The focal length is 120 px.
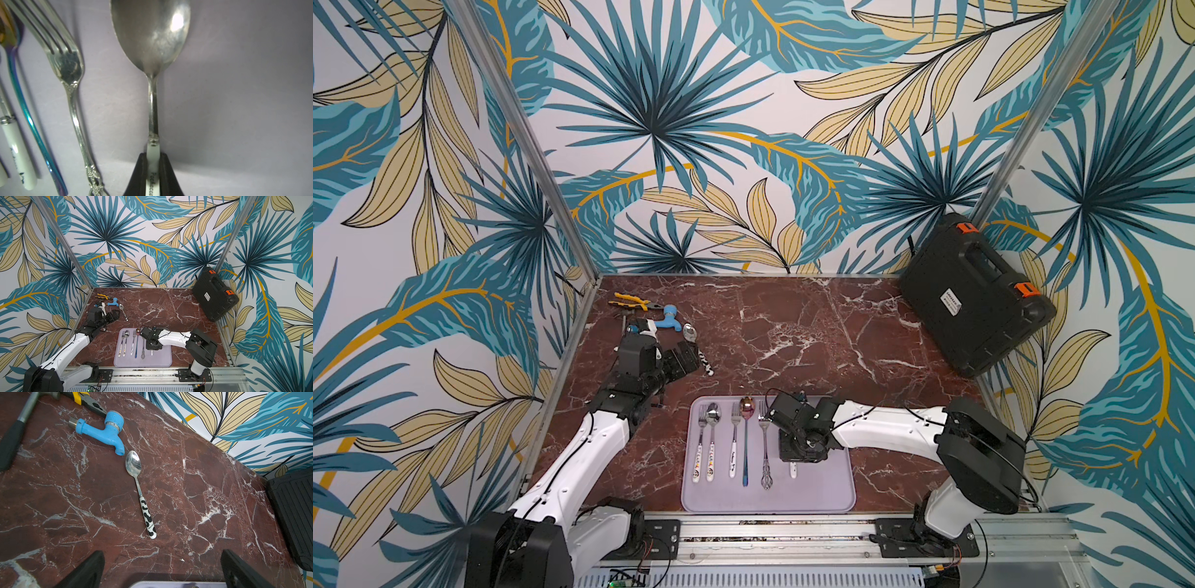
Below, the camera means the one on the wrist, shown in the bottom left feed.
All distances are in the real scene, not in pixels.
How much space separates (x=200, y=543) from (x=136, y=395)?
17.20 inches

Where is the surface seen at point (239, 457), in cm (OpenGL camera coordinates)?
(41.8, 15.1, -59.0)

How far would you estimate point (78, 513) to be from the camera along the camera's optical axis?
0.21 m

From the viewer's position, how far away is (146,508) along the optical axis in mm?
262

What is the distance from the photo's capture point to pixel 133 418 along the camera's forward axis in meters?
0.34

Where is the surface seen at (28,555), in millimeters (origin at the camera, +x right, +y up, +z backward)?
(-170, -81, -176)

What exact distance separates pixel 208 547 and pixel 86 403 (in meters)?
0.43

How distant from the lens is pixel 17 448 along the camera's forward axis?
0.20 metres

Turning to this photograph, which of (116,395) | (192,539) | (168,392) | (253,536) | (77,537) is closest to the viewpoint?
(77,537)

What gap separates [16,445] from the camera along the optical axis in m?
0.20

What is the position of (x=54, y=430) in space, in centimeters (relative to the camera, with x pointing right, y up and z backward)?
(-18.9, 10.5, -23.7)

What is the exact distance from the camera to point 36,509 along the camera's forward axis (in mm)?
193

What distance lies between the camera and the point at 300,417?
399mm

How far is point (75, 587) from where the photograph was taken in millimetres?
69

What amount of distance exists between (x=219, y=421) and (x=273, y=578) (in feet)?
1.81

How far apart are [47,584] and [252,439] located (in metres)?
0.71

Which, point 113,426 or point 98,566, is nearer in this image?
point 98,566

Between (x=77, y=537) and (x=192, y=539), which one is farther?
(x=192, y=539)

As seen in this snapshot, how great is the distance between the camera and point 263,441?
498mm

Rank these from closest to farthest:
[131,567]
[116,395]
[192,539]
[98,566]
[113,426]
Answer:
[98,566]
[131,567]
[113,426]
[192,539]
[116,395]

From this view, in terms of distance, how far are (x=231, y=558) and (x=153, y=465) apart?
26.5 centimetres

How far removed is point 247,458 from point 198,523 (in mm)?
489
